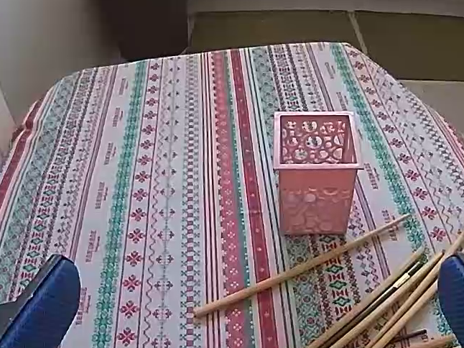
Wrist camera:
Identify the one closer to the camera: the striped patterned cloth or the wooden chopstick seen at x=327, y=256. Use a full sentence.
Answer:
Between the striped patterned cloth and the wooden chopstick seen at x=327, y=256, the lens is nearest to the wooden chopstick.
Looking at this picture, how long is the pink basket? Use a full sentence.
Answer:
In real life, the pink basket is about 11.9 centimetres long.
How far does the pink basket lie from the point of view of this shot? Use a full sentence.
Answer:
In this image, the depth of the pink basket is roughly 43.8 centimetres.
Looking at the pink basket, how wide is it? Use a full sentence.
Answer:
The estimated width of the pink basket is 6.9 centimetres.
